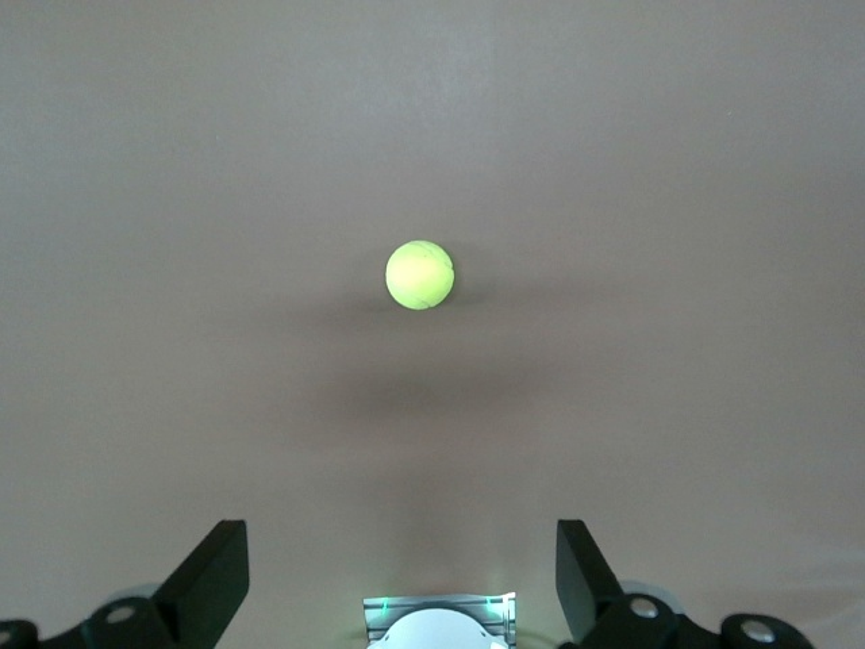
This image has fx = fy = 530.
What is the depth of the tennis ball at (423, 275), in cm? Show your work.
Actual size: about 6.4 cm
Endpoints: (385, 275), (453, 275)
Size in the image = 453 - 385 = 68 px
Depth = focal length * actual size / size in the image = 530 * 6.4 / 68 = 49.9 cm
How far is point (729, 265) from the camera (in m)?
0.53
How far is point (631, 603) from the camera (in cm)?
10.5
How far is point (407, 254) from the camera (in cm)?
48.9
